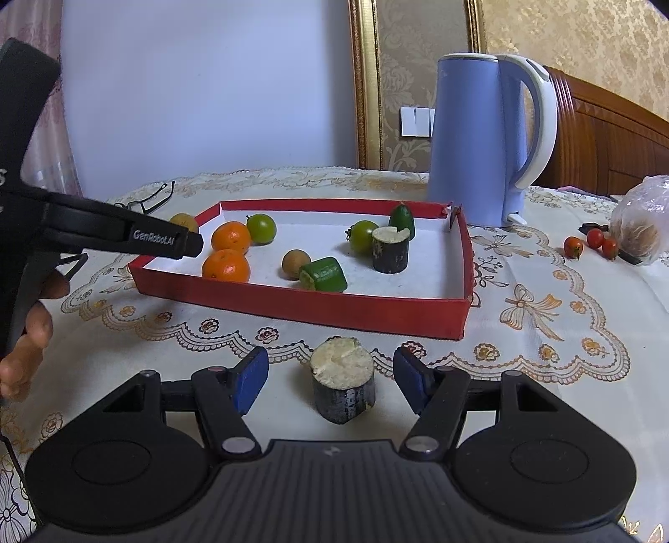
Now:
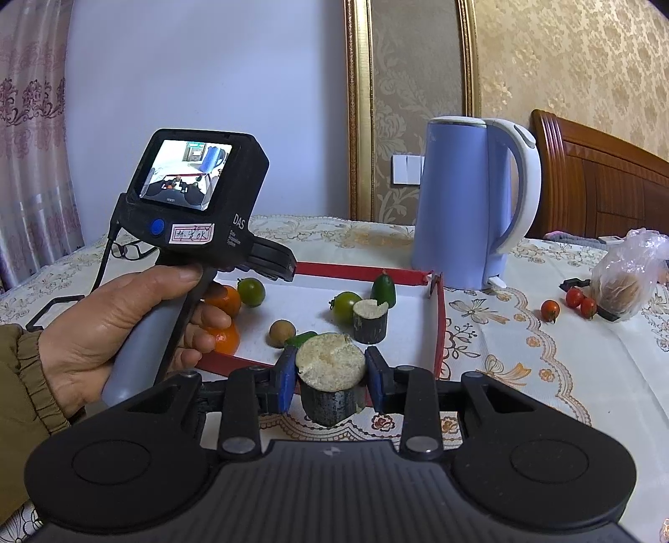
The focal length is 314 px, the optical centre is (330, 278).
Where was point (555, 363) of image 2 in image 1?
[585, 296]
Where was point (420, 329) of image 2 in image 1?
[443, 259]
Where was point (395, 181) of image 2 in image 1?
[404, 133]
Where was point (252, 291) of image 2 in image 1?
[262, 227]
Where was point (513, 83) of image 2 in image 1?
[520, 40]
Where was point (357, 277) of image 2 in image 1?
[373, 211]
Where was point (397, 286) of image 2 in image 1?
[416, 220]
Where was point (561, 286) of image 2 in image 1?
[580, 229]
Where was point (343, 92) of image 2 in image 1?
[347, 48]
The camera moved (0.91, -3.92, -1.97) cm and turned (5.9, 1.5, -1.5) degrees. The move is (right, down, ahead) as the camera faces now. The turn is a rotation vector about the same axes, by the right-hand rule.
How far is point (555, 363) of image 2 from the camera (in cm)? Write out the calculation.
Match in image 1: (585, 296)
Lens distortion: too large to triangulate
Depth ≈ 25.2 cm
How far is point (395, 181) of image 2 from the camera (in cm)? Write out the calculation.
Match in image 1: (404, 133)
Lens distortion: too large to triangulate
Depth ≈ 89.3 cm
